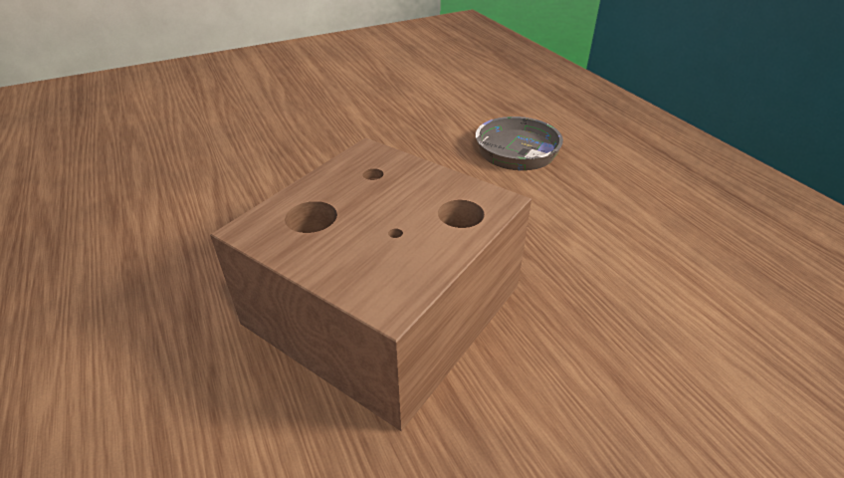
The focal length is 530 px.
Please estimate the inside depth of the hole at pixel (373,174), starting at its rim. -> 0.6 cm
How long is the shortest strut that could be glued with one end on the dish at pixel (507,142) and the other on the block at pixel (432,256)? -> 9.5 cm
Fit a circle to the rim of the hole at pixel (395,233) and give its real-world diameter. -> 0.6 cm
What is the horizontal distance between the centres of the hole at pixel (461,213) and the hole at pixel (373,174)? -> 5.2 cm
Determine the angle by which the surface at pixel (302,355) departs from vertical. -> 0 degrees
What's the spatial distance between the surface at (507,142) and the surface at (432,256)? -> 20.3 cm
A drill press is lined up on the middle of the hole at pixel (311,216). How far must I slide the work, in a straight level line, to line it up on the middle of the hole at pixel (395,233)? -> 3.9 cm
